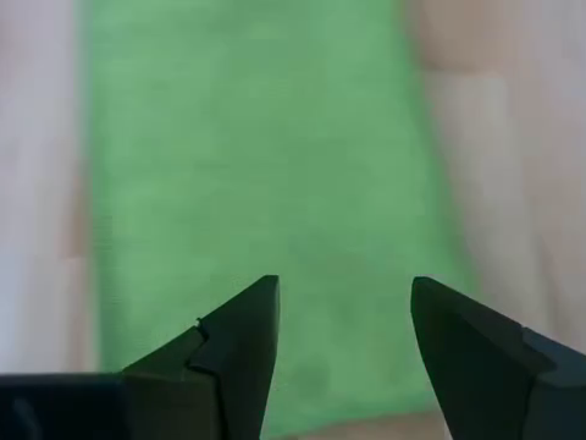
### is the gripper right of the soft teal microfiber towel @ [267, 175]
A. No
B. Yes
B

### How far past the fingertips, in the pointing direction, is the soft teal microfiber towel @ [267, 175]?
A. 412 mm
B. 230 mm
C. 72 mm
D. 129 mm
C

